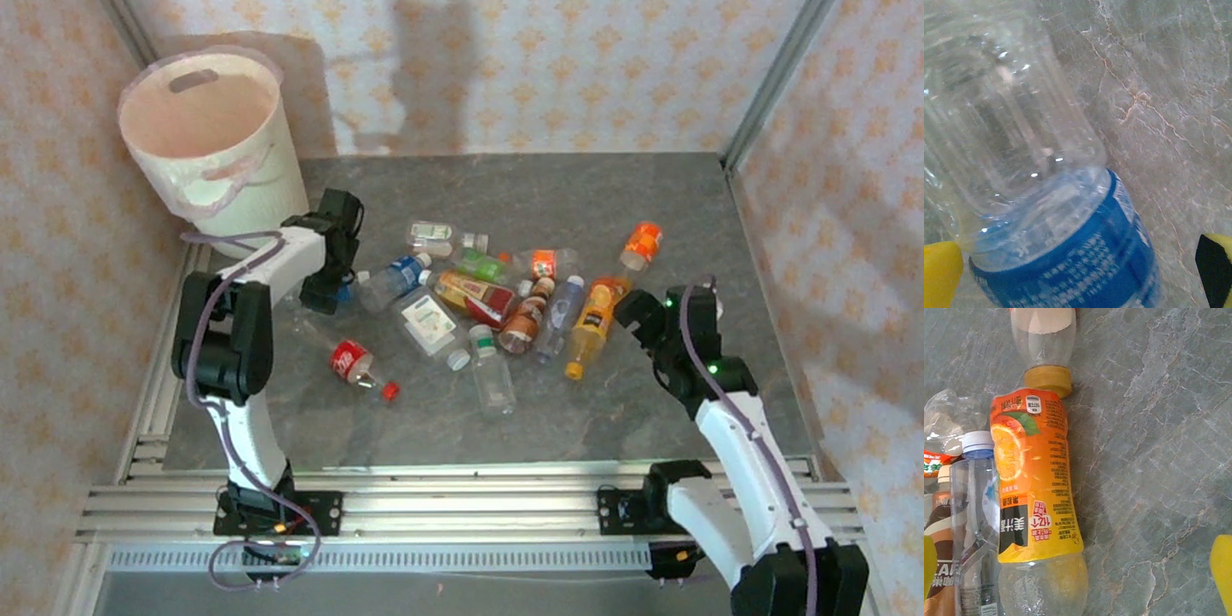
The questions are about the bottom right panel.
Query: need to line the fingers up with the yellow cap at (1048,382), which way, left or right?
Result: left
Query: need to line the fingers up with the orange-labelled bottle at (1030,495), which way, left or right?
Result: left
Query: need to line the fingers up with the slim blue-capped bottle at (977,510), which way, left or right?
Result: left
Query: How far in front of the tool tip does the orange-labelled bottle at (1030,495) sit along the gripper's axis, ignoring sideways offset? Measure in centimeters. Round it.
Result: 9 centimeters
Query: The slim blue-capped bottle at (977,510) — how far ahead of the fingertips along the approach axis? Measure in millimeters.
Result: 111 millimeters
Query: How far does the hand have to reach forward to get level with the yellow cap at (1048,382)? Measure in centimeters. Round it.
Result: 15 centimeters
